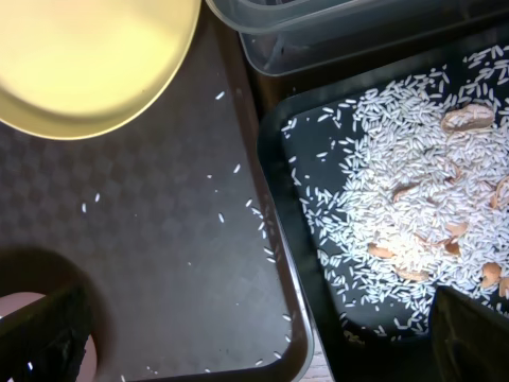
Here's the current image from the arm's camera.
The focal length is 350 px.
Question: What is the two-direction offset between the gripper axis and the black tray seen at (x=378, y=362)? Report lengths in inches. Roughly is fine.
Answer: right 3 in, then down 5 in

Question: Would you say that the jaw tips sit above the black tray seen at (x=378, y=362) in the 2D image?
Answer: yes

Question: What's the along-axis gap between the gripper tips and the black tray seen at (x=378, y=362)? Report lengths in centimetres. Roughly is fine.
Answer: around 9 cm

